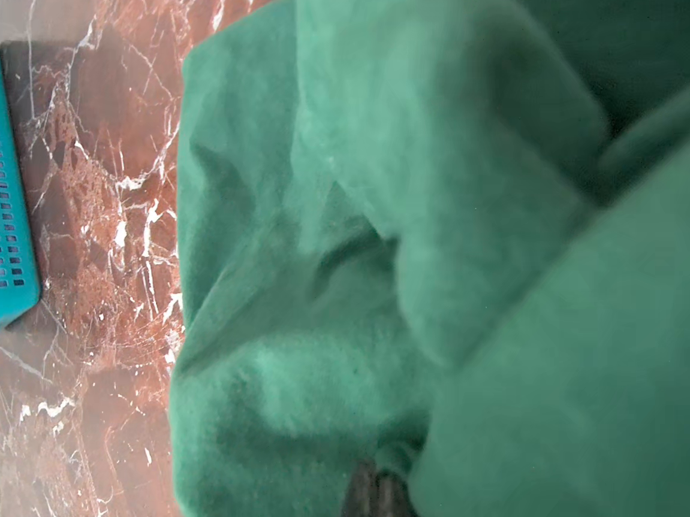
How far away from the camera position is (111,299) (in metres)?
0.340

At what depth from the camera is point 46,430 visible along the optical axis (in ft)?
1.544

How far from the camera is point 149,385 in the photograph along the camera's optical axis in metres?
0.311

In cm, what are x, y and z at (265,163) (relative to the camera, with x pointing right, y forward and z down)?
(-3.3, 17.5, -3.8)

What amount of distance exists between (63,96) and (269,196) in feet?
1.014

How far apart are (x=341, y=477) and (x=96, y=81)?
33.5 cm

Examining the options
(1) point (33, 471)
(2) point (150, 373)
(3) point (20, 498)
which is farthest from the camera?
(3) point (20, 498)

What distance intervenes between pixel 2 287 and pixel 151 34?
0.936 ft

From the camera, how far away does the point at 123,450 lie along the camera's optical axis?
35.1cm

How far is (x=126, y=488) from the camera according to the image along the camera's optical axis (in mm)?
350

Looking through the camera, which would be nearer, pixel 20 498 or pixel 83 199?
pixel 83 199

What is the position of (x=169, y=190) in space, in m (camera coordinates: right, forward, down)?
(-0.113, 0.272, -0.042)

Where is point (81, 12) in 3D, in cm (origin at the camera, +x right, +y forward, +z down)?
(-20.9, 33.4, -18.4)

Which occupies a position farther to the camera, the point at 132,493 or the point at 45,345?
the point at 45,345

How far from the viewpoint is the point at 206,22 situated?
23.3 cm

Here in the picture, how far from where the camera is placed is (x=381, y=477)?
0.085 m

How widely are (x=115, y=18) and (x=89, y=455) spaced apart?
0.354 metres

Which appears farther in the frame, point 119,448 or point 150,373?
point 119,448

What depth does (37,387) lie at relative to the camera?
47.8 centimetres

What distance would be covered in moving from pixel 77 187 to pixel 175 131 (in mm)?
162

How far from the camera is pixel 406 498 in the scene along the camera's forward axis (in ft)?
0.262

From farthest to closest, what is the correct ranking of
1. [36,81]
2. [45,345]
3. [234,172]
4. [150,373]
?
1. [45,345]
2. [36,81]
3. [150,373]
4. [234,172]

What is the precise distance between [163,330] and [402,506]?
25.5 cm
